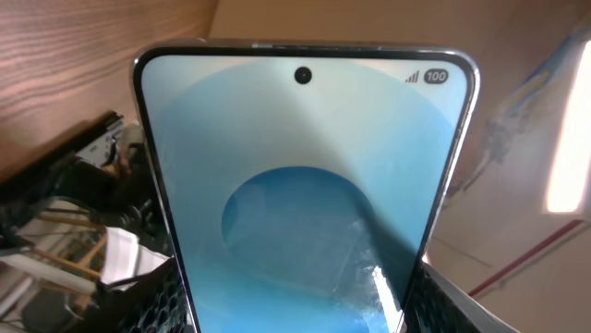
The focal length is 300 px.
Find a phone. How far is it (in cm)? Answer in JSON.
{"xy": [305, 135], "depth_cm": 6.9}
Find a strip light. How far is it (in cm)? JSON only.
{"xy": [567, 184], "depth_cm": 155.2}
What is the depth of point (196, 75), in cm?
6.3
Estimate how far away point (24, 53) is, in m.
0.312
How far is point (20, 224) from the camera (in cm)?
38.7
